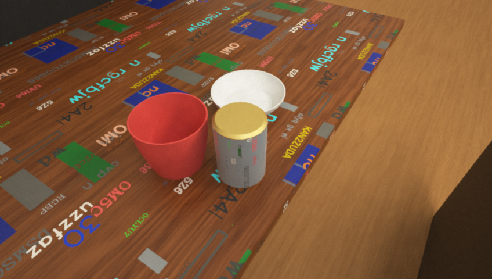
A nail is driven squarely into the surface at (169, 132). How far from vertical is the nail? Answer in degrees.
77 deg.

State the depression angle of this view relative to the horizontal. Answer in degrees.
45 deg.

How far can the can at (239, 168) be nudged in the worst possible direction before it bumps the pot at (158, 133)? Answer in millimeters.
12 millimeters.

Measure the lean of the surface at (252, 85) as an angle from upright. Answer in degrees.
51 deg.

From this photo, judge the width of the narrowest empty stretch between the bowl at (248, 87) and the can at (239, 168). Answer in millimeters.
56 millimeters.

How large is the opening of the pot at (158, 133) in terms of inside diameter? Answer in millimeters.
108 millimeters.

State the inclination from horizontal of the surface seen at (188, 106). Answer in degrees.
85 deg.

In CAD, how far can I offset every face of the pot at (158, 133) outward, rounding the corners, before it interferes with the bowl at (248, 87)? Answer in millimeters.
59 millimeters.

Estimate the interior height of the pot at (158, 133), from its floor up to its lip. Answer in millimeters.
88 millimeters.

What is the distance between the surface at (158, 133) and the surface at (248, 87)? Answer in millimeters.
214 millimeters.

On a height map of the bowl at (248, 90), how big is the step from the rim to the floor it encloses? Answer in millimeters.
29 millimeters.

